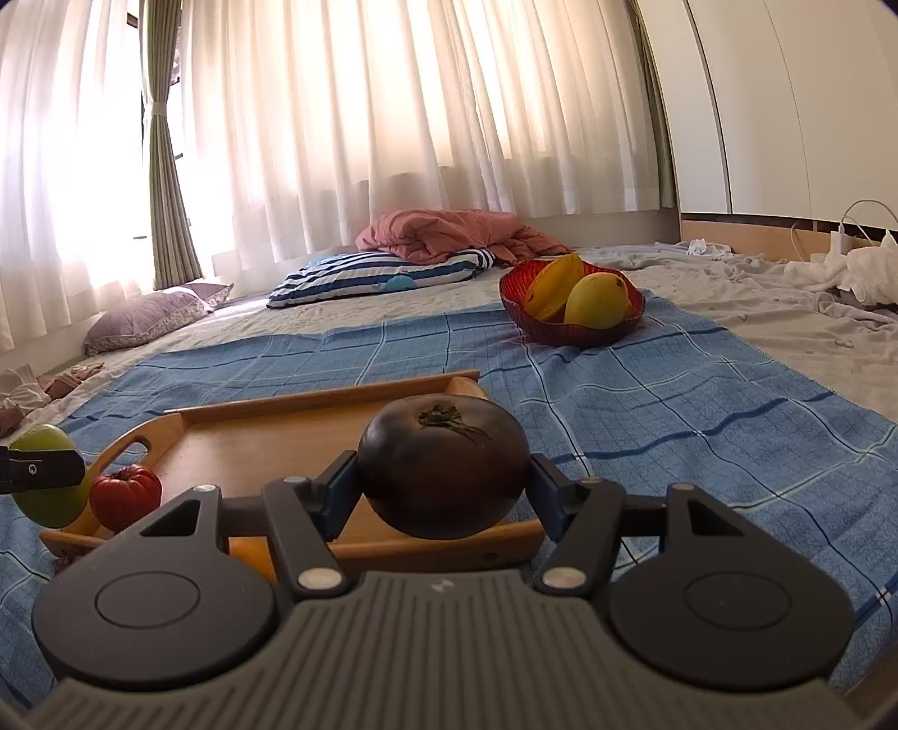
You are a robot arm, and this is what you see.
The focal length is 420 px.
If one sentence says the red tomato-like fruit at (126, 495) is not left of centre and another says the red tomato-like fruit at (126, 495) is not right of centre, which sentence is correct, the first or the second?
the second
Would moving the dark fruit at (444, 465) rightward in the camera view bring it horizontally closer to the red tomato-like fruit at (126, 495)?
no
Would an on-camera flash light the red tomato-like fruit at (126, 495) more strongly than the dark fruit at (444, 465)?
no
